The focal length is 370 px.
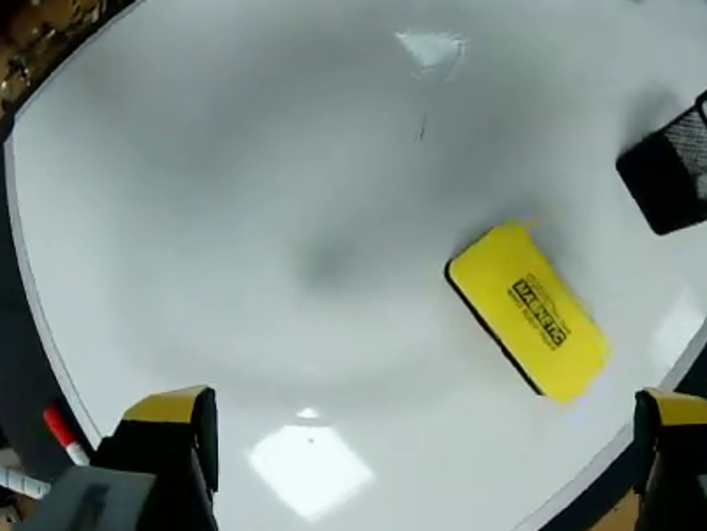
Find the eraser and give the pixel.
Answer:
(526,308)

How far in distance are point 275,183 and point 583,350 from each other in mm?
215

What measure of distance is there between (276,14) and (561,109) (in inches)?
9.53

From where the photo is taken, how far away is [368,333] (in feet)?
0.71

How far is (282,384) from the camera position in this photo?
217 millimetres

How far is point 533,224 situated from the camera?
0.716 feet

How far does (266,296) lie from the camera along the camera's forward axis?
224 mm

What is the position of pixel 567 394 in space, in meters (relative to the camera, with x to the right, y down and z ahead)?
(0.118, 0.077, 0.177)

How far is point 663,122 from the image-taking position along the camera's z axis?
0.22 metres

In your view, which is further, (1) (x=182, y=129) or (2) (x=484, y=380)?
(1) (x=182, y=129)

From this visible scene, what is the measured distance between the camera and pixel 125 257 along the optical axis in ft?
0.77

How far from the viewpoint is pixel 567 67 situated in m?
0.23

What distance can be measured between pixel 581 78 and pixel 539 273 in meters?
0.18

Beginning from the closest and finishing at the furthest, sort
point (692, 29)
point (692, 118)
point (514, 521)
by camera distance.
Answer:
1. point (692, 118)
2. point (514, 521)
3. point (692, 29)

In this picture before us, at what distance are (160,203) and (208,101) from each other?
0.08 m

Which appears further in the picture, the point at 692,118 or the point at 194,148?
the point at 194,148

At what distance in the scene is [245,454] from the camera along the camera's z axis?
0.21m

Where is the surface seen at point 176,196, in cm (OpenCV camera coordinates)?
(-12.5, -4.5, 23.6)
